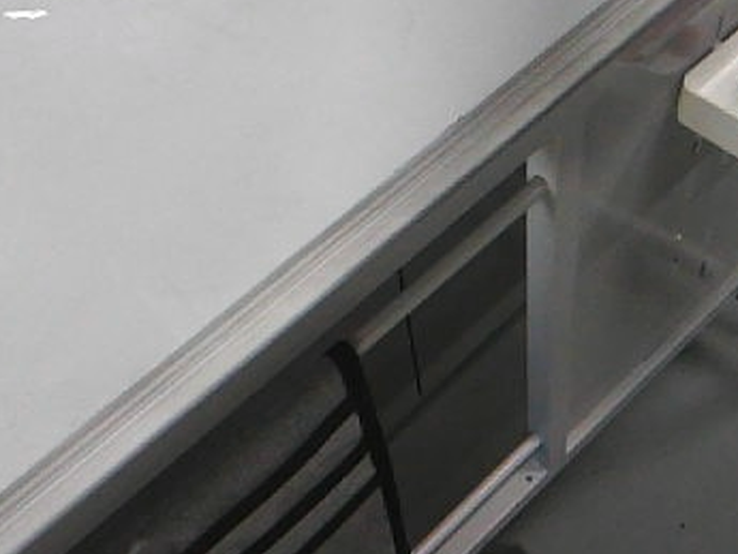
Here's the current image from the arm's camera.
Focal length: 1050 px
| estimated depth of the spot at x=642, y=480 | 1.210 meters |
| depth of the spot at x=167, y=478 | 0.436 meters |
| the spot at x=272, y=326 distance from lens | 0.362 meters |
| deeper of the spot at x=5, y=1 and the spot at x=587, y=58 | the spot at x=587, y=58 |
